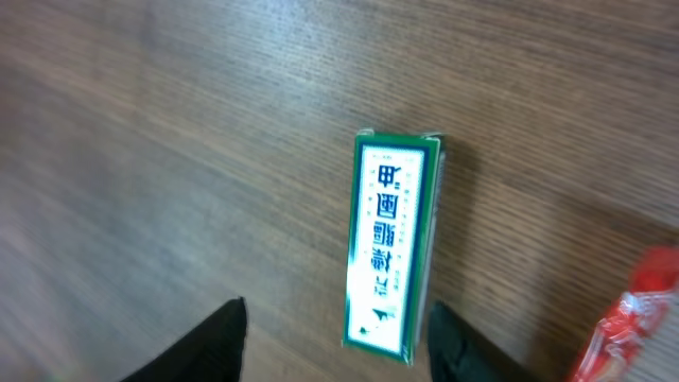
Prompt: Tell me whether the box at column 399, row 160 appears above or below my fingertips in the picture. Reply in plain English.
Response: In the picture, the box at column 399, row 160 is above the fingertips.

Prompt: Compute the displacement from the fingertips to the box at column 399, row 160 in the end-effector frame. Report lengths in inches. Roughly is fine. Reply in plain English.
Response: Go 1 inch right, 1 inch up and 2 inches forward.

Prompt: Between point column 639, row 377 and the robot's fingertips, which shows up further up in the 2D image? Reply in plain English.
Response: In the 2D image, the robot's fingertips appear further up.

